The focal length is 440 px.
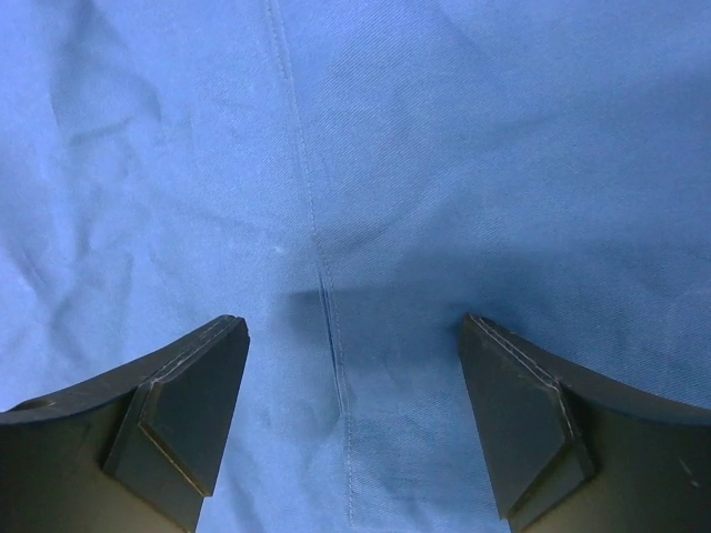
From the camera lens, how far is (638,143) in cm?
12.2

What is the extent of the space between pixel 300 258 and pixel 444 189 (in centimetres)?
5.9

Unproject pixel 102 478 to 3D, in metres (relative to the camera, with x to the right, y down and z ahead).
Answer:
(-0.039, 0.033, 0.067)

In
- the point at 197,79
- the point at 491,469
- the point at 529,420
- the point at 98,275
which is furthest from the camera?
the point at 98,275

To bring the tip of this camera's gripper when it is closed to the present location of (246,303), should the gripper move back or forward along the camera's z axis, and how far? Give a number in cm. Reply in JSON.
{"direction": "forward", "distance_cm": 2.9}

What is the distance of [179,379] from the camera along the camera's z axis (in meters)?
0.095

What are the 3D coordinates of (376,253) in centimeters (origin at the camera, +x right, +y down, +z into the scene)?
(0.8, -0.4, 15.5)

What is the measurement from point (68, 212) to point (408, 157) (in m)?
0.155

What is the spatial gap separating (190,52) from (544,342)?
16.5 cm

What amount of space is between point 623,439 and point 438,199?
9.6 cm

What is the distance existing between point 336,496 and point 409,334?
8.1 cm

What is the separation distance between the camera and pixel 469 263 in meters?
0.145

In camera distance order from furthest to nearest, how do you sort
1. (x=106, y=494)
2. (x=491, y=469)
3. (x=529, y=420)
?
(x=491, y=469) → (x=529, y=420) → (x=106, y=494)

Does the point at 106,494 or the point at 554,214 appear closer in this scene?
the point at 106,494

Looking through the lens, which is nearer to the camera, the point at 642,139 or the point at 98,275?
the point at 642,139

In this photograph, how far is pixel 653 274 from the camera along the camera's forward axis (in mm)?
127

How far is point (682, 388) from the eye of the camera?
0.427 feet

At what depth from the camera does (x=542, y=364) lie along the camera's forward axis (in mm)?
96

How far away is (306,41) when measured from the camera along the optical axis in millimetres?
149

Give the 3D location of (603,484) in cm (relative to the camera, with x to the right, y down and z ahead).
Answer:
(3.8, 3.4, 6.6)

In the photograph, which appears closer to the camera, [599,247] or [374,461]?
[599,247]

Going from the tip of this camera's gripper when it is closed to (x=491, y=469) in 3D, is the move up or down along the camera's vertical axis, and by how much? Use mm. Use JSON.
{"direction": "down", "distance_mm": 38}

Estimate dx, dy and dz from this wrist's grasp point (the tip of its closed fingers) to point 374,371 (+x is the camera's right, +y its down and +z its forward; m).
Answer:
(0.011, 0.021, 0.015)

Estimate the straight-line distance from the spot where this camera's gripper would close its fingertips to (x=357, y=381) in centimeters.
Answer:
3.2

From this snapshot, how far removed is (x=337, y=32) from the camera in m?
0.145

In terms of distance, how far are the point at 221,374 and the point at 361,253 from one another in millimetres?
63

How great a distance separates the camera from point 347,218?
156 millimetres
